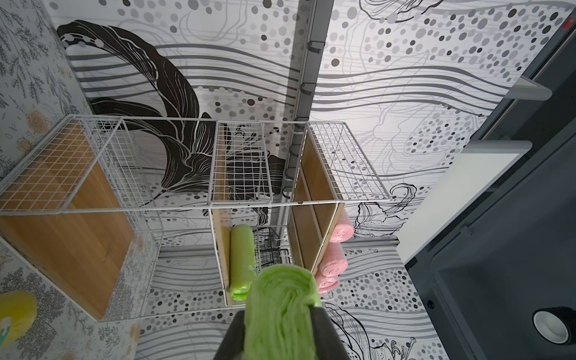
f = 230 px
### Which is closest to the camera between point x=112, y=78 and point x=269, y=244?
Point x=112, y=78.

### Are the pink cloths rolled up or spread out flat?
They are rolled up.

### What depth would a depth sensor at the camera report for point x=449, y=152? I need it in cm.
Approximately 72.0 cm.

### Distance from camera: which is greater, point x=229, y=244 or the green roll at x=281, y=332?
Point x=229, y=244.

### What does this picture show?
A gripper holds a green rolled cloth in front of a white wire rack with wooden panels, where other rolled cloths are stored, against black-and-white patterned wallpaper.

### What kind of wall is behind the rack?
It is a wall covered in white wallpaper with black and grey dots, wavy lines and swirling shapes.

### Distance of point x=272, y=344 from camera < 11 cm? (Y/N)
Y.

